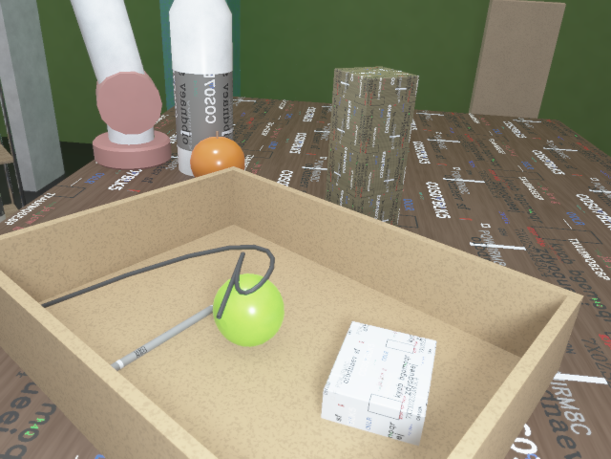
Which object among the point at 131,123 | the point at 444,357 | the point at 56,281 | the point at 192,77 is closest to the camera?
the point at 444,357

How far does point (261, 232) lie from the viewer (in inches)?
24.26

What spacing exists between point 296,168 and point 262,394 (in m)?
0.519

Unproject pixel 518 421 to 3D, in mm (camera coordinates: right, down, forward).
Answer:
(143, 129, 345)

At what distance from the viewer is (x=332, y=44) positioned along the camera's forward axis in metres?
2.649

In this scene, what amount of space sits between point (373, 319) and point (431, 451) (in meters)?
0.149

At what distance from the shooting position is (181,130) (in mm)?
776

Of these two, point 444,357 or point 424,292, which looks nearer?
point 444,357

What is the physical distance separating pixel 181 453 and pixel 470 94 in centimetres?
273.0

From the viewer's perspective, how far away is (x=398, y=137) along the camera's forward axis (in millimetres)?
596

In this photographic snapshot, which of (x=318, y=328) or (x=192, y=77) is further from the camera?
(x=192, y=77)

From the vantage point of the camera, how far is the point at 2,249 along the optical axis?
43.6 cm

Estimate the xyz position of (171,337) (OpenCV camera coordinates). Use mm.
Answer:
(-114, 91, 437)

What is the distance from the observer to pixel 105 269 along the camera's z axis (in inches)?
20.52

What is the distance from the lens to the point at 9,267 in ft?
1.460

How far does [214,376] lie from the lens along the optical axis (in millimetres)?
402

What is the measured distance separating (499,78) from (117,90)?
5.295 feet

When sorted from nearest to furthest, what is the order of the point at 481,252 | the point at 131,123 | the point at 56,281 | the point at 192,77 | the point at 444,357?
the point at 444,357 < the point at 56,281 < the point at 481,252 < the point at 192,77 < the point at 131,123

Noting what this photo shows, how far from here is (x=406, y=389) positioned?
35.9cm

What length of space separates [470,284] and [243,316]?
0.200m

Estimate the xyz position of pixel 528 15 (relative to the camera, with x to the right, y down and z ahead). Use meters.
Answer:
(0.804, -0.770, 1.854)

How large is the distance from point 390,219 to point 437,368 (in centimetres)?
25.7
